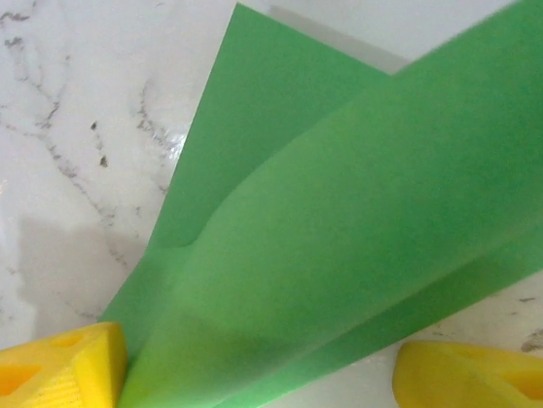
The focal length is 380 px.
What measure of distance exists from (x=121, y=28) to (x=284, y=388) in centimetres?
10.1

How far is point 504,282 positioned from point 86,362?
8.5 cm

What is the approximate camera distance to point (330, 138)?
6.8 cm

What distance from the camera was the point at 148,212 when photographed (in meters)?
0.105

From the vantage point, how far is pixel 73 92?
0.345 feet

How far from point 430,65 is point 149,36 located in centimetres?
6.7

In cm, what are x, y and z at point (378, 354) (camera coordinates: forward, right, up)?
(9.2, 2.5, -3.6)

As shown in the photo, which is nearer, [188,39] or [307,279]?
[307,279]

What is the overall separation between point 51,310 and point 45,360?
66mm

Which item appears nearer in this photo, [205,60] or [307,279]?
[307,279]

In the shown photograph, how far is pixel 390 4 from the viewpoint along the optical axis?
0.074 m

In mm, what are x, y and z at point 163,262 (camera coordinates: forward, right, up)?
(104, -29, -16)

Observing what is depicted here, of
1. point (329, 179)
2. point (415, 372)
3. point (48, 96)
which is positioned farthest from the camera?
point (48, 96)

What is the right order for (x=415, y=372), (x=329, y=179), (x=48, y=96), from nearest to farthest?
(x=329, y=179) → (x=415, y=372) → (x=48, y=96)

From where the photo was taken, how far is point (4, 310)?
13.7cm

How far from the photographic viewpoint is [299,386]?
0.099 m

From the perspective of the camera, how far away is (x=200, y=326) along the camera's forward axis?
0.264 feet

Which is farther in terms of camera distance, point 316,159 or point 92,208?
point 92,208

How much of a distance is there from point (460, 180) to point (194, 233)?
6.5 cm

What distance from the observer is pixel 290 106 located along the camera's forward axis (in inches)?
3.31

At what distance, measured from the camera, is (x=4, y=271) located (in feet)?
0.435

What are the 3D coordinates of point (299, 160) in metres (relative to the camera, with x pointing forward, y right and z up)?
(0.072, 0.005, 0.008)

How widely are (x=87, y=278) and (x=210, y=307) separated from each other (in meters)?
0.061
